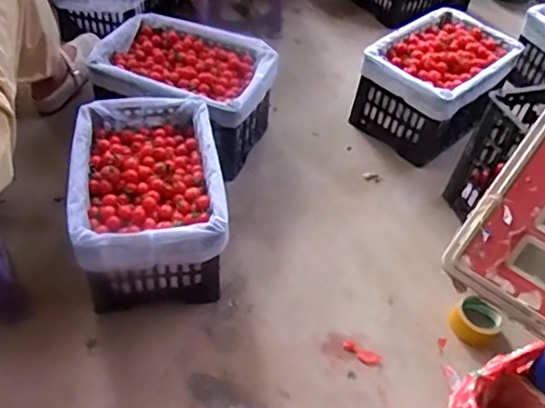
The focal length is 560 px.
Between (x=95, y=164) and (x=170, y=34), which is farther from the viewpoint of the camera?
(x=170, y=34)

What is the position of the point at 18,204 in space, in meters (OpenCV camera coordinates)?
(-0.494, 0.000, 1.080)

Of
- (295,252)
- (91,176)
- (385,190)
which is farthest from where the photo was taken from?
(385,190)

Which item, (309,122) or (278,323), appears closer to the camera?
(278,323)

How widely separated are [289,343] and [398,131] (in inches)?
22.78

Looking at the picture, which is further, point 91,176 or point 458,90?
point 458,90

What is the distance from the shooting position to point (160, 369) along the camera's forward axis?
0.92 meters

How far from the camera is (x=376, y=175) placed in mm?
1261

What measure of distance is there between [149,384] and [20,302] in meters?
0.27

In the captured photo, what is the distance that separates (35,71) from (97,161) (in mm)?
222

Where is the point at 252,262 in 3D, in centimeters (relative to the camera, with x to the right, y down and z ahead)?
(-3.9, 11.3, 108.0)

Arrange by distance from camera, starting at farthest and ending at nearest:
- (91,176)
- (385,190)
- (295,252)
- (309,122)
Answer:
(309,122) > (385,190) > (295,252) > (91,176)

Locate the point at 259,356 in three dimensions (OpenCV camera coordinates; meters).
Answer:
(-0.022, 0.266, 0.968)

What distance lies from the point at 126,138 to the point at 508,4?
138.4 cm

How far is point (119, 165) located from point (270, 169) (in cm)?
38.7

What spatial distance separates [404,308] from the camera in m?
1.04

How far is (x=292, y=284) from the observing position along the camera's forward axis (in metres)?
1.06

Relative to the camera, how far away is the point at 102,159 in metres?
1.00

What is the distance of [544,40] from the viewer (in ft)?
4.68

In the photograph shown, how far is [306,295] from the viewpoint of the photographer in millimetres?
1056

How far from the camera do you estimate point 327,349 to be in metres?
0.98

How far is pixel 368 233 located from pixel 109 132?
0.56 metres

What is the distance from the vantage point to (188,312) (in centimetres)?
100.2
